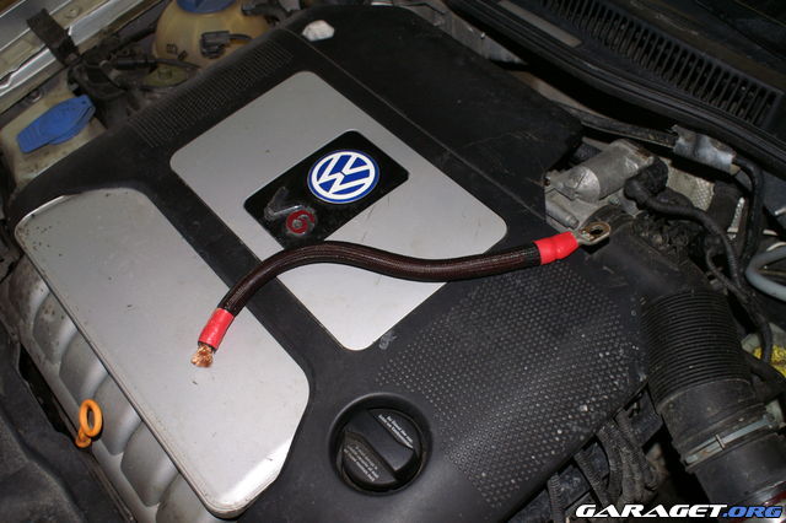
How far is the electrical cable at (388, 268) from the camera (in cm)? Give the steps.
Edge pixels: (196, 347), (609, 223)
True span ≈ 40.0 cm
Span in the image = √((609 - 196)² + (347 - 223)²) = 431 px
Focal length ≈ 780 px
Distance = focal length × true span / span in the image = 780 × 40.0 / 431 = 72.4 cm
